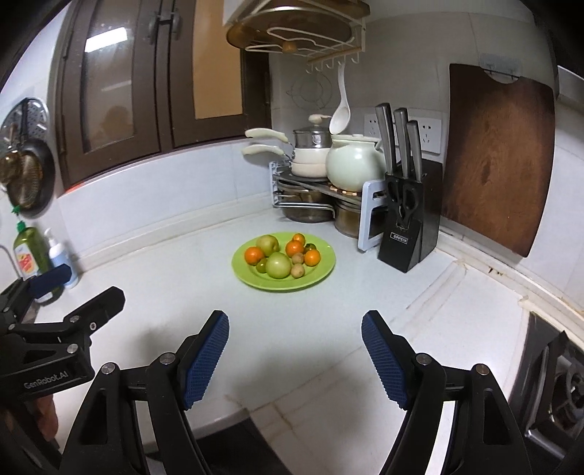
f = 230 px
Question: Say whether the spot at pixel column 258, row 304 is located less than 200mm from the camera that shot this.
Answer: No

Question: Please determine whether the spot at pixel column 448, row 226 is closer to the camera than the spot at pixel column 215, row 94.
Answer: Yes

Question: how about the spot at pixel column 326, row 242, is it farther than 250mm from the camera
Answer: Yes

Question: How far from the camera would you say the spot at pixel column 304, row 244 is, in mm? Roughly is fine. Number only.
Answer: 526

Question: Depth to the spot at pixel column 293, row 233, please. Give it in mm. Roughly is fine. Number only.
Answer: 568

